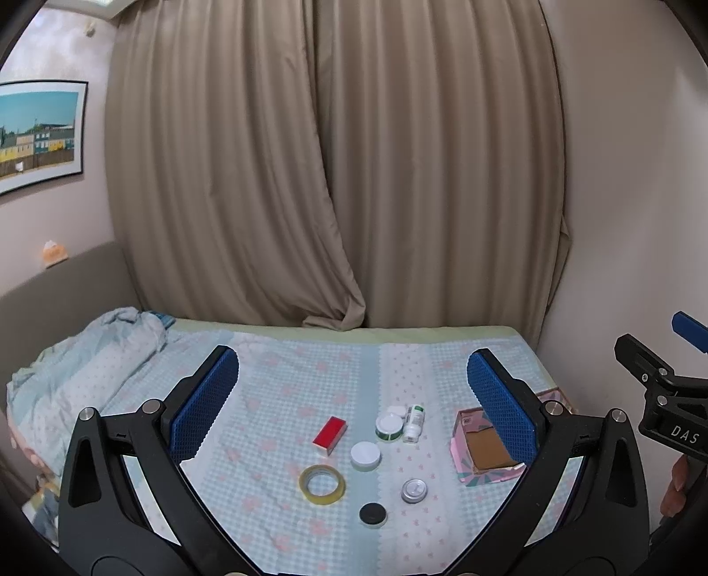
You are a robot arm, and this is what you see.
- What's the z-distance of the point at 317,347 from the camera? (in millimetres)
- 1045 millimetres
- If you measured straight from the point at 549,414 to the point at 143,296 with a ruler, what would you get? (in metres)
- 1.75 metres
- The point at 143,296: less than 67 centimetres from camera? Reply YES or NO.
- NO
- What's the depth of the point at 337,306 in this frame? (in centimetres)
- 111 centimetres
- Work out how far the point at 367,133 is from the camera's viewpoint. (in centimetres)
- 90 centimetres
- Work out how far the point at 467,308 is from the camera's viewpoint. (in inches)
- 44 inches
